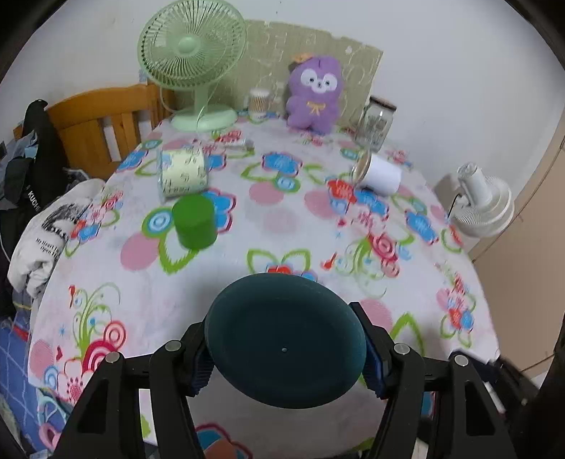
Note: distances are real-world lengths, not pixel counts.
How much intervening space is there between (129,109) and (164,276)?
606 millimetres

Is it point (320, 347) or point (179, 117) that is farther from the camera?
point (179, 117)

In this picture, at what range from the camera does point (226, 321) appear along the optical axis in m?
0.07

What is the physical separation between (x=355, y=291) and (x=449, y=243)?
0.27 metres

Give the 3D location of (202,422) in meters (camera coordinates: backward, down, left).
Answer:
(-0.128, 0.166, 0.072)

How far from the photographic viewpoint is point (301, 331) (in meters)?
0.07

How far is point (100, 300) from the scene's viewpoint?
0.18m

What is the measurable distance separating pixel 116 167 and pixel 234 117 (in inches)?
20.25

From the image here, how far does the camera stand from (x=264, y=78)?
1.671 feet

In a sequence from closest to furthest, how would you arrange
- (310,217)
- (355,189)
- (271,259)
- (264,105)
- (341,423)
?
(341,423) → (271,259) → (310,217) → (355,189) → (264,105)

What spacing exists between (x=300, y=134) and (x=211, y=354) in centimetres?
52.4

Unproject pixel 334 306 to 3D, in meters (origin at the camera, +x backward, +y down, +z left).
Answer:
(-0.077, 0.028, -0.019)

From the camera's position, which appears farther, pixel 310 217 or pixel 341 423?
pixel 310 217

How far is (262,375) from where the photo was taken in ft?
0.23

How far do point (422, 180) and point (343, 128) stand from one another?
10.99 inches

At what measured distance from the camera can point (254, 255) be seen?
0.845 feet

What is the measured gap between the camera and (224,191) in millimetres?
324

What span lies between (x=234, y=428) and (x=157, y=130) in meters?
0.59

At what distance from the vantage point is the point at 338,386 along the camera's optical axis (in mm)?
68

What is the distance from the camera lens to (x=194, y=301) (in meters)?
0.21

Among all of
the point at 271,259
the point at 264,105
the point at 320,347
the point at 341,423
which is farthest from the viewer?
the point at 264,105

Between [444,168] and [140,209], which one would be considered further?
[444,168]

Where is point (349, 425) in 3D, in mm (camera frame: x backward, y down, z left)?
(-141, 185, -64)
